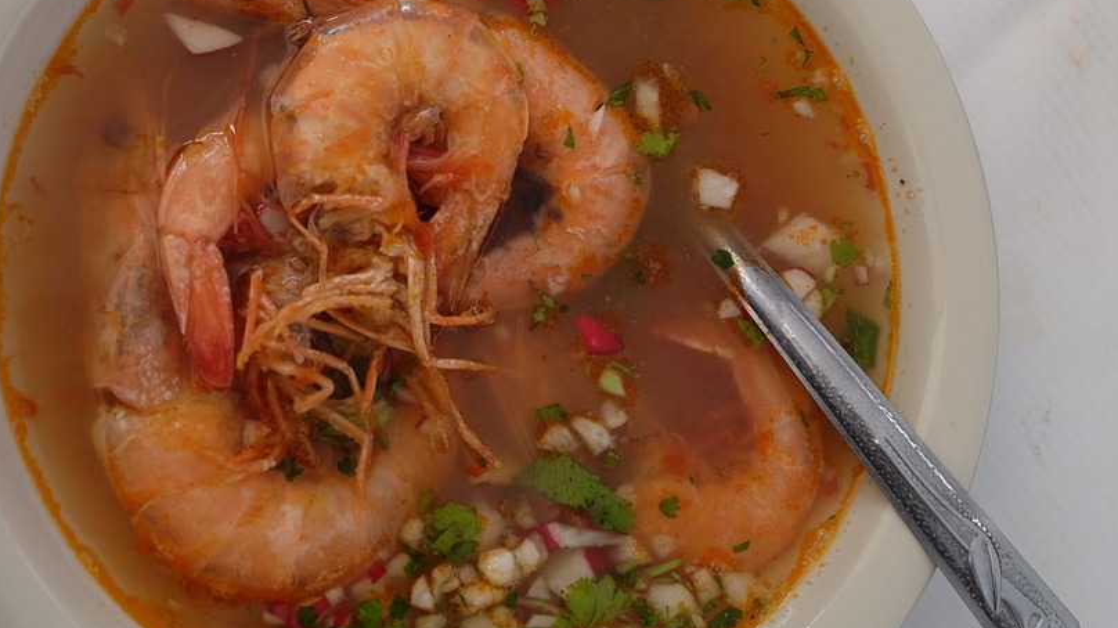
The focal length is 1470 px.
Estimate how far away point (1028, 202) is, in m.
0.305
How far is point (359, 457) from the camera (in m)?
0.260
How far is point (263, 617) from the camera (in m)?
0.255
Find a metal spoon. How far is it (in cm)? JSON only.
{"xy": [908, 475], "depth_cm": 24.5}
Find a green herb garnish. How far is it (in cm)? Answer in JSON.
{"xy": [577, 490], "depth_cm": 26.8}
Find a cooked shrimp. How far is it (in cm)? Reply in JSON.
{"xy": [233, 462], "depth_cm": 25.4}
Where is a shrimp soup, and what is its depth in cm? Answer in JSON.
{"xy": [432, 292], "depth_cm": 26.0}
